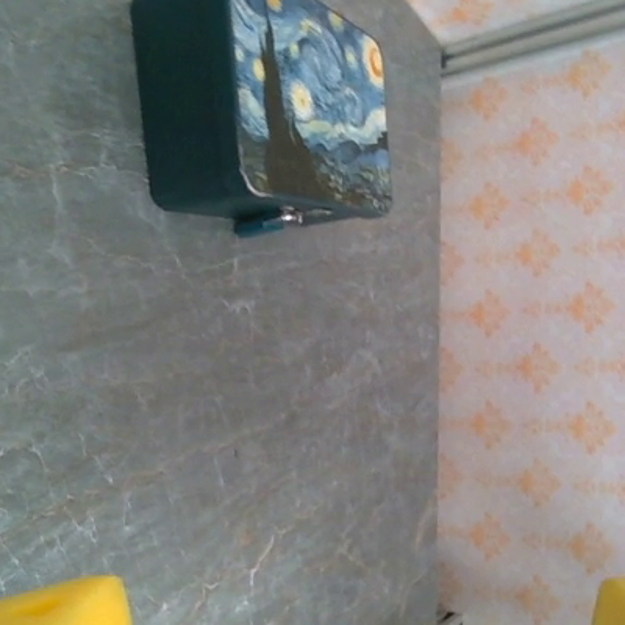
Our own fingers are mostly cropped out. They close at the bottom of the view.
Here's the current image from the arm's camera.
The distance separating the padlock at pixel (269,222) from the fingertips is 354 mm.
The box at pixel (266,102) lies ahead of the gripper tips, along the gripper axis, by 302 mm.
The gripper-frame vertical offset from the gripper line to the box at pixel (266,102) comes out to 61 mm up.
